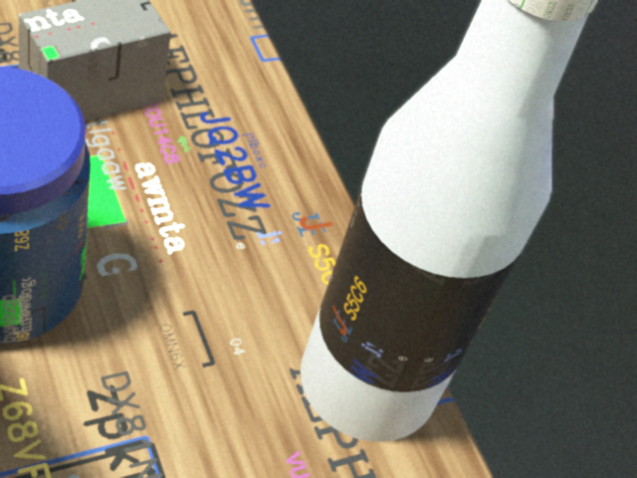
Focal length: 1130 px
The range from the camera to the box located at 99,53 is 508 mm.
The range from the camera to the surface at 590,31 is 1672 mm.
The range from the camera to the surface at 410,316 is 394 mm.
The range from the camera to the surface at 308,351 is 464 mm.
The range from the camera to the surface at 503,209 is 354 mm.
